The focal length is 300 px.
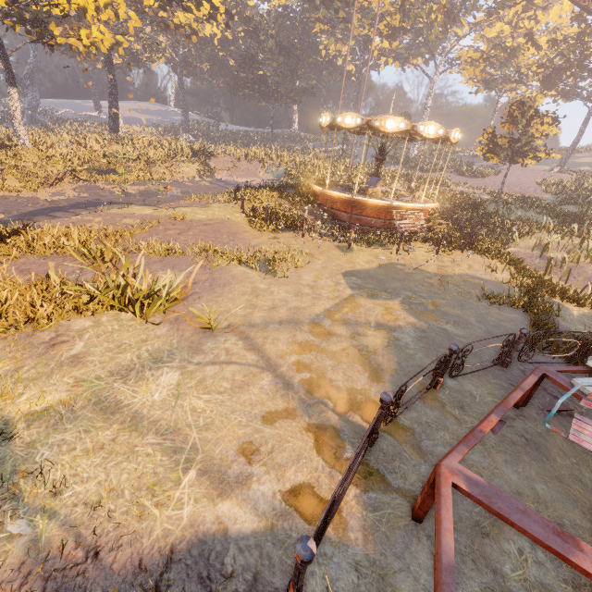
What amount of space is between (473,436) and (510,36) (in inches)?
2174

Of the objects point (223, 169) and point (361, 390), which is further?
point (223, 169)

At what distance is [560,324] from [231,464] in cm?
960

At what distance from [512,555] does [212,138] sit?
67334 mm

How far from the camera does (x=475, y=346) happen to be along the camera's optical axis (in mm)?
6863

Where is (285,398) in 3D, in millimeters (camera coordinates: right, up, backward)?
(-173, -1662, -4812)

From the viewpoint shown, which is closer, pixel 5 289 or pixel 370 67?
pixel 5 289

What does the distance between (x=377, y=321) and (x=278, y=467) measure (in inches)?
175

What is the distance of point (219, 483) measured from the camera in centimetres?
348

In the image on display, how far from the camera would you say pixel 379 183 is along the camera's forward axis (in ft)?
52.2

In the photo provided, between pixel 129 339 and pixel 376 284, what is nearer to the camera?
pixel 129 339

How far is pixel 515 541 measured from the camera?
3381 millimetres

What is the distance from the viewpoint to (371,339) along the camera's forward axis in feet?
21.6

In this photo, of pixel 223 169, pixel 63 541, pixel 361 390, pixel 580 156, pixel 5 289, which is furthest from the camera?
pixel 580 156

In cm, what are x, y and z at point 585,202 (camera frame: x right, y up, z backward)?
(2263, 735, -2317)

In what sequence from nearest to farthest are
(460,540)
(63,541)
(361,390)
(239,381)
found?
(63,541), (460,540), (239,381), (361,390)

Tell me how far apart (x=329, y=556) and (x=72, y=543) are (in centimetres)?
245

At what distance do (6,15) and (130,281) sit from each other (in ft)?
89.7

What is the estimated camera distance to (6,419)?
373 centimetres

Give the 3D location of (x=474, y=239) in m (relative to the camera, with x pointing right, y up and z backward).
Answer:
(8.98, 2.85, -14.85)

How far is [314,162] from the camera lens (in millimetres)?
29016

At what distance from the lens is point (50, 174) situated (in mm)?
18359

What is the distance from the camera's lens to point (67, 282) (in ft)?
22.9
